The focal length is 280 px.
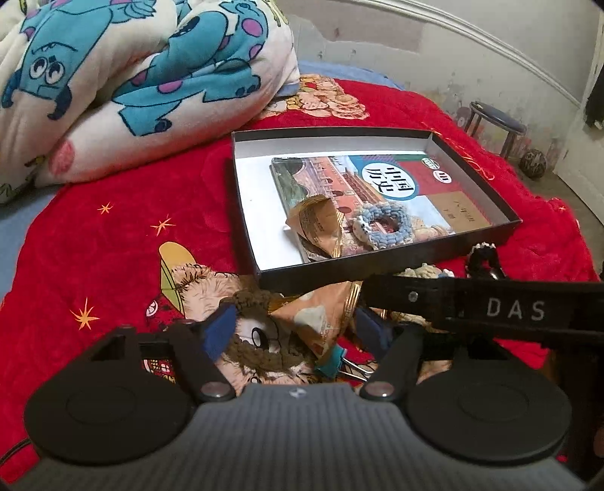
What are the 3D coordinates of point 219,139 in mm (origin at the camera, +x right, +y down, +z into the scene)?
(-114, -145, 377)

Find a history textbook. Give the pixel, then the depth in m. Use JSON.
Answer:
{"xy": [400, 188], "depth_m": 0.326}

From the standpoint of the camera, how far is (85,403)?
0.043 meters

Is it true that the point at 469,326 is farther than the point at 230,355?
No

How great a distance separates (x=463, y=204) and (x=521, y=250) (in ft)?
0.336

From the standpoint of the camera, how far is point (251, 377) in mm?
175

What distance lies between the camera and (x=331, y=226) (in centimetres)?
23.7

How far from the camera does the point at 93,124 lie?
27.0cm

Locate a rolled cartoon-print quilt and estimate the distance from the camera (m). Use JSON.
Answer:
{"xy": [133, 75], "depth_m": 0.284}

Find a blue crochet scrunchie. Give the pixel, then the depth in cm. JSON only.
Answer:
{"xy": [384, 226], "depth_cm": 27.7}

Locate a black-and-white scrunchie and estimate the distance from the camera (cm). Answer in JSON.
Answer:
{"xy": [482, 257], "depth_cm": 24.1}

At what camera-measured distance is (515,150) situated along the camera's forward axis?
1.558 metres

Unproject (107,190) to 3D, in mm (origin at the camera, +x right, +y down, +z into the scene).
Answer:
(-234, -61, 284)

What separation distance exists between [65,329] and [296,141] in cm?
33.0

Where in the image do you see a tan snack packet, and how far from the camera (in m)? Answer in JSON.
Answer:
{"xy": [317, 226], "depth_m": 0.232}

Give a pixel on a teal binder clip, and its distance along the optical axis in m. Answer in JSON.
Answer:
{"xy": [332, 359], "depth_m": 0.173}

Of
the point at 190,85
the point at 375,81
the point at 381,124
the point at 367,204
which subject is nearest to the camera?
the point at 367,204

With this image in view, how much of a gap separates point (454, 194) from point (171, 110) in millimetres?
381

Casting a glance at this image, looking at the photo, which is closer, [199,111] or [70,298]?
[70,298]

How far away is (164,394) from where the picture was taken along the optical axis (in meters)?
0.054

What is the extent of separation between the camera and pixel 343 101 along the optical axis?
527 mm

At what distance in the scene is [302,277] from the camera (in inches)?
8.05

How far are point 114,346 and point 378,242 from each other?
0.220 m
